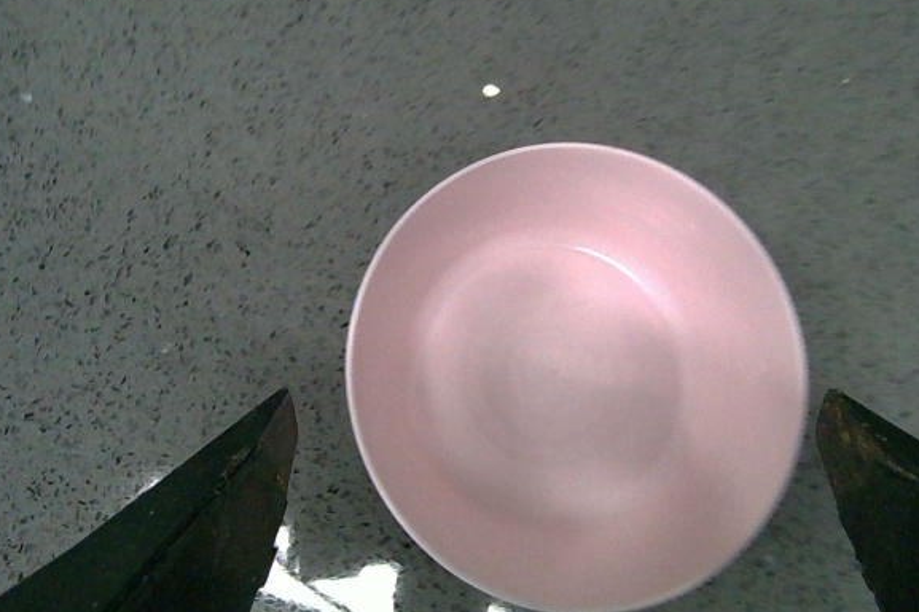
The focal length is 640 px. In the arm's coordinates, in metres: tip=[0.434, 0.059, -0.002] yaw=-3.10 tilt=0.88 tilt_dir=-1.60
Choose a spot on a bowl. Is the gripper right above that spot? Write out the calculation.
Bowl: at (578, 367)
Going straight down, the gripper lands at: (488, 450)
Offset right in the image ≈ 0.029 m
Offset up in the image ≈ 0.026 m
Image right, in the arm's axes = (cos(yaw), sin(yaw)) = (cos(-3.10), sin(-3.10)) = (-0.999, -0.042)
Image up, in the arm's axes = (-sin(yaw), cos(yaw)) = (0.042, -0.999)
Move = offset right × image right + offset up × image up = 0.029 × (-0.999, -0.042) + 0.026 × (0.042, -0.999) = (-0.028, -0.027) m
New position = tip + move = (0.434, 0.059) + (-0.028, -0.027) = (0.406, 0.032) m
Length of the move = √((-0.028)² + (-0.027)²) = 0.039 m
Lined up (within 0.02 m)? 0.039 ≥ 0.02, so no
